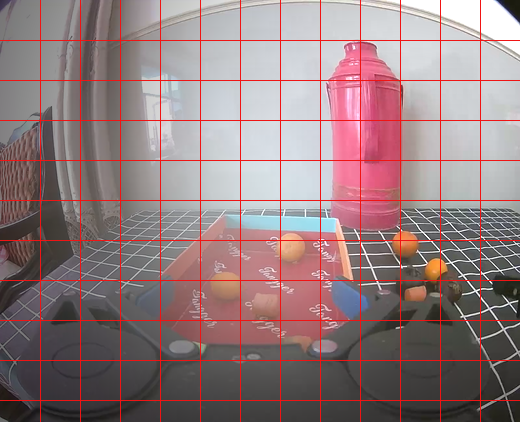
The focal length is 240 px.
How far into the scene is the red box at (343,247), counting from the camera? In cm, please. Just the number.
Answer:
24.4
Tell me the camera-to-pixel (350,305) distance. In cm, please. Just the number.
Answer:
10.7
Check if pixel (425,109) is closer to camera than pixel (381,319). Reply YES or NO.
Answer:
NO
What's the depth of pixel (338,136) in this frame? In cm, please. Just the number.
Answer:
40.9
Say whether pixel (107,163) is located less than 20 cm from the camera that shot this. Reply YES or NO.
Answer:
NO
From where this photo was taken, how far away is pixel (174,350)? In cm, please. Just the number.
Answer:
5.6
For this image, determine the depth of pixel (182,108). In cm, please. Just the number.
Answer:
55.4
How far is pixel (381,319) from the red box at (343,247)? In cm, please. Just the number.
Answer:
18.1
